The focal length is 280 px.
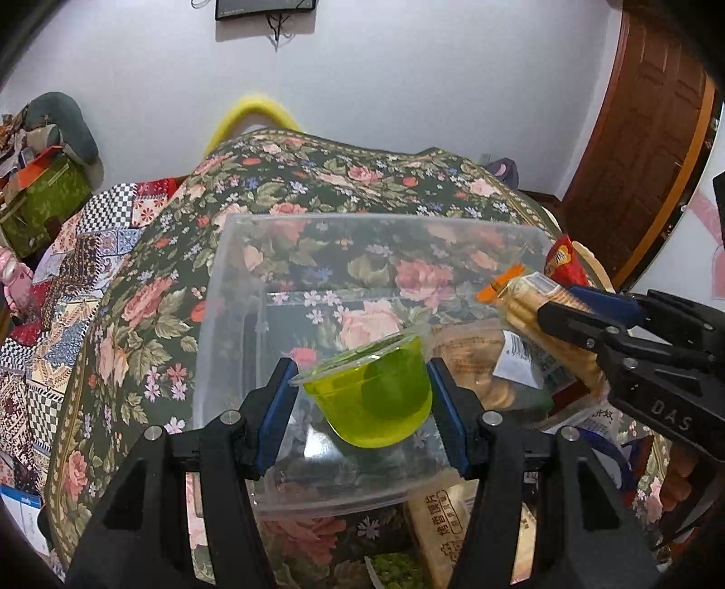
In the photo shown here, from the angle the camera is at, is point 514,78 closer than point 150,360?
No

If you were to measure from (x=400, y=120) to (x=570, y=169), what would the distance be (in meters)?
1.41

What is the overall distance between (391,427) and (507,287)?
0.11 metres

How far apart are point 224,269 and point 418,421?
11.6 centimetres

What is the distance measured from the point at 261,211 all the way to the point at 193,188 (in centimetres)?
15.5

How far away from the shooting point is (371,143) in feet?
4.06

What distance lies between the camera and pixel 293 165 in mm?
383

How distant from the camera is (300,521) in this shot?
0.381 feet

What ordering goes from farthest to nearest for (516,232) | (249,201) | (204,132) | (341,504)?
(204,132)
(249,201)
(516,232)
(341,504)

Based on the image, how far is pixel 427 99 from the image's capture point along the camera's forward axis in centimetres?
109.1

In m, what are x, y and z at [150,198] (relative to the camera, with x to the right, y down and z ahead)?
(-0.564, -0.251, 0.545)

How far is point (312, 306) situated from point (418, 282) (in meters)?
0.09

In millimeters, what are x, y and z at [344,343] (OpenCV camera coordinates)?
(-14, 35, 193)

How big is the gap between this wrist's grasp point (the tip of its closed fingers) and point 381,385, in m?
0.04

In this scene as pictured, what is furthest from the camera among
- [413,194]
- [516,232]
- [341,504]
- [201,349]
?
[413,194]

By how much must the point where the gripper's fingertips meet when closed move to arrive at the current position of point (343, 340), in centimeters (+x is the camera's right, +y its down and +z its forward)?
(-1.4, -0.1, 6.3)

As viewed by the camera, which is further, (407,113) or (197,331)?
(407,113)

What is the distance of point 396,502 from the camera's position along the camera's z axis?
3.11 inches

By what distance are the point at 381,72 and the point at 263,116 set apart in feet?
1.84

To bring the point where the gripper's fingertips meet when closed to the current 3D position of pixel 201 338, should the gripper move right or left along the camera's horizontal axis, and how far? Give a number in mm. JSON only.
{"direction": "left", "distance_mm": 68}

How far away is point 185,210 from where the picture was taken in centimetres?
30.9

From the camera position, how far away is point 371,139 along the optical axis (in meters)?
1.22

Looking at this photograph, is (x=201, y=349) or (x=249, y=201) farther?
(x=249, y=201)

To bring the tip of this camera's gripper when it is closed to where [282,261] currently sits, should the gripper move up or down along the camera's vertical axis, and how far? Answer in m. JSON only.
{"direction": "up", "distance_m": 0.056}

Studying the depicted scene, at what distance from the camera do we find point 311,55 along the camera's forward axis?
32.70 inches

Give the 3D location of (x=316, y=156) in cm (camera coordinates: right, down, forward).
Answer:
(-8.0, -23.5, 43.5)

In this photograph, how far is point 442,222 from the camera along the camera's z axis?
18.4 cm
